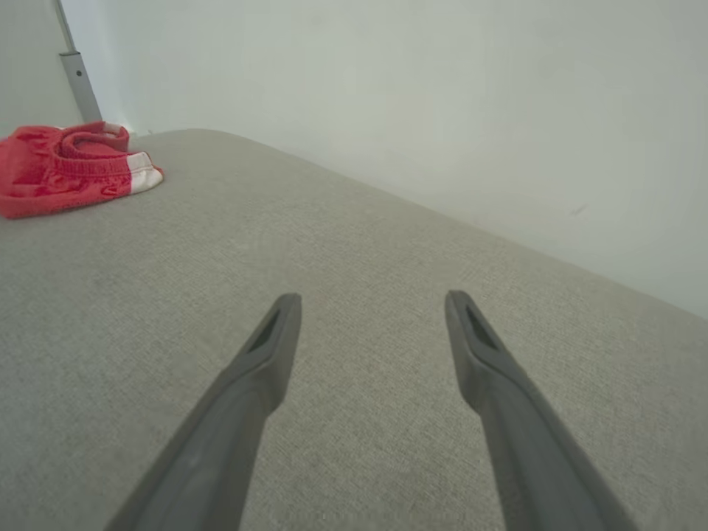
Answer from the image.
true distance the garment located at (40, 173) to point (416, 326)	0.401 m
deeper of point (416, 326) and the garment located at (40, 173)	The garment located at (40, 173)
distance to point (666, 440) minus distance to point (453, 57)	-0.293 m
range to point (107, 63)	1.023 m
